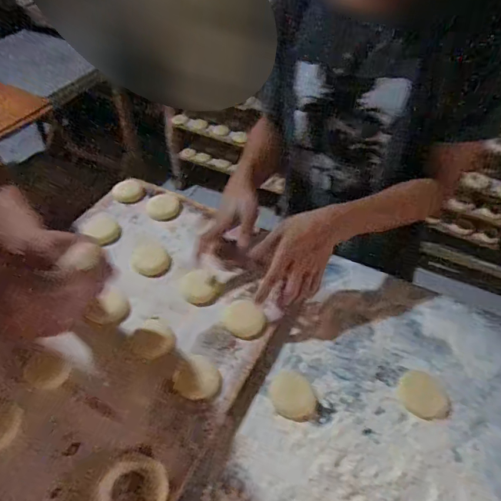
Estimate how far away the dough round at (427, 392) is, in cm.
57.8
